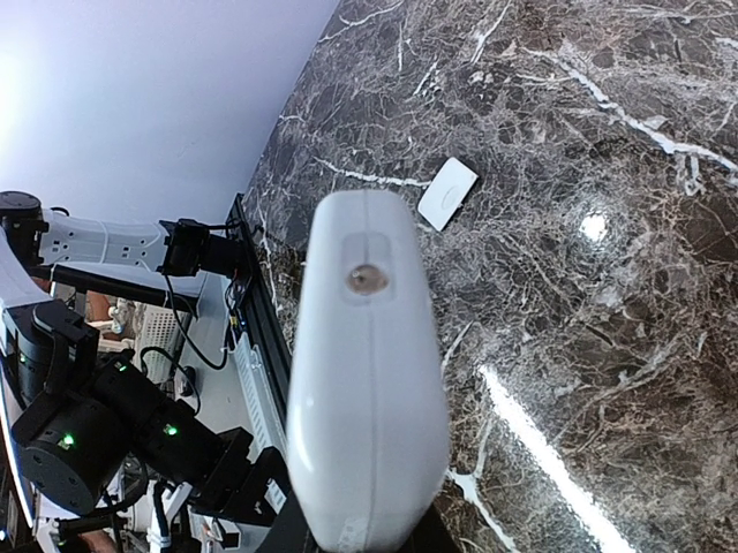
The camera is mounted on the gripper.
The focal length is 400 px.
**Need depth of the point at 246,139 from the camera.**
~73.1 cm.

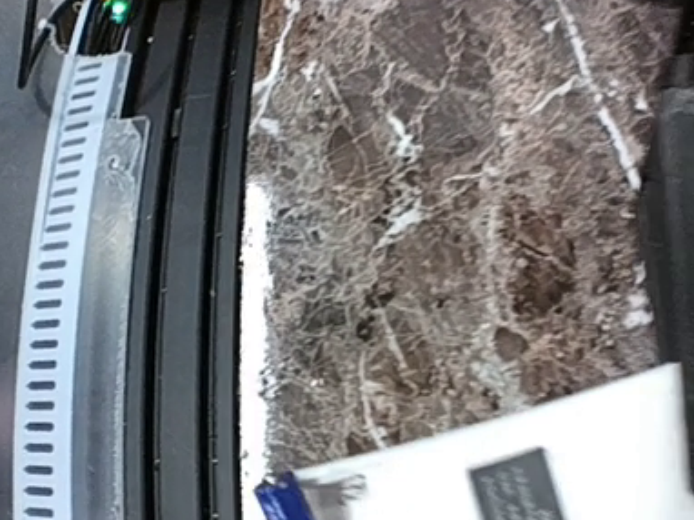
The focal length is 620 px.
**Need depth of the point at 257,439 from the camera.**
~27.9 cm.

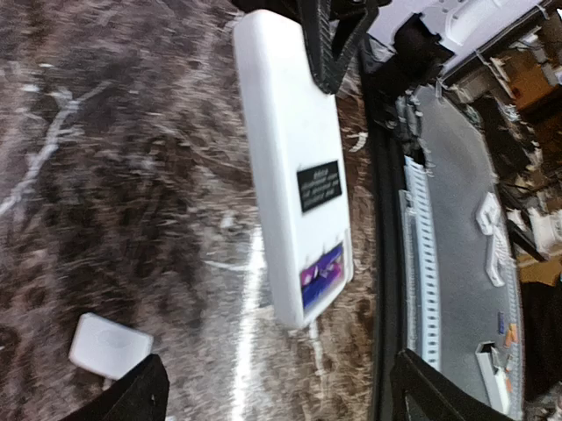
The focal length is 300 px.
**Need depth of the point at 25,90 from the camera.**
~18.6 cm.

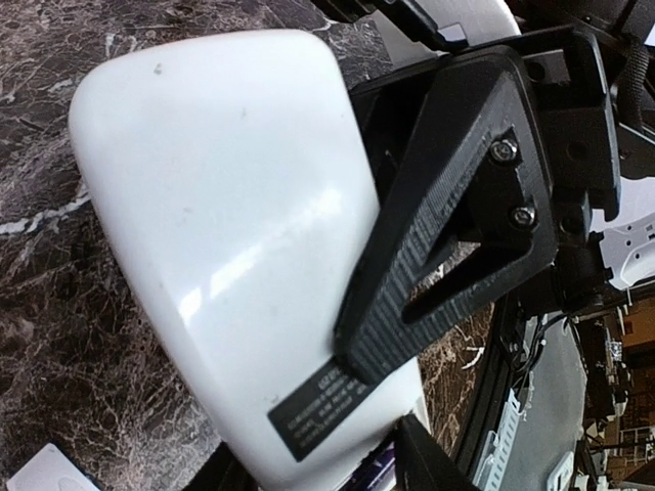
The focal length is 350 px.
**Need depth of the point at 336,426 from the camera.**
~7.2 cm.

